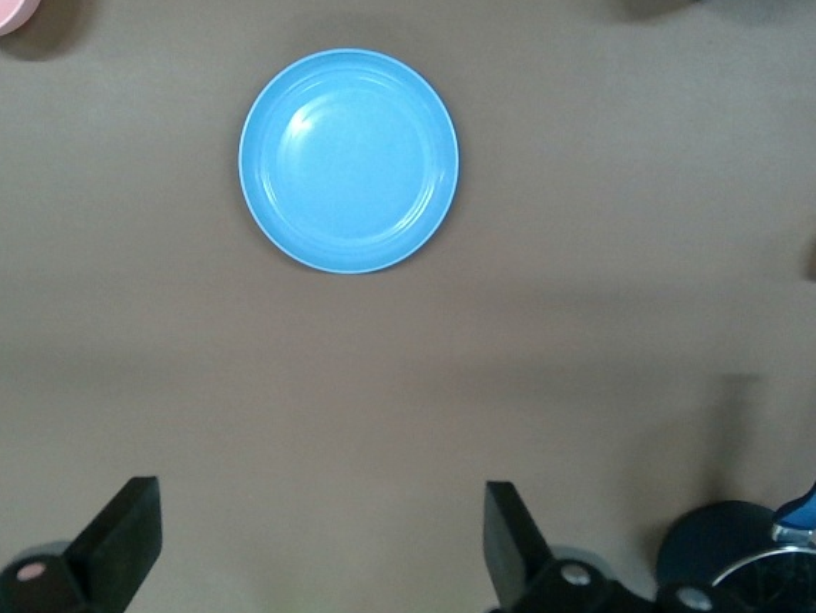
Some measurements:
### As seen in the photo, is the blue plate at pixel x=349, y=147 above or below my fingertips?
The blue plate at pixel x=349, y=147 appears above the fingertips in the photo.

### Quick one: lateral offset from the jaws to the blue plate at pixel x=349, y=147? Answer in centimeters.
My estimate is 0.1cm right.

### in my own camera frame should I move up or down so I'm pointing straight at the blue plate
Shift up, then it points at the blue plate.

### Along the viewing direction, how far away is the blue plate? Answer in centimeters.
It's roughly 50.9cm from the lens.

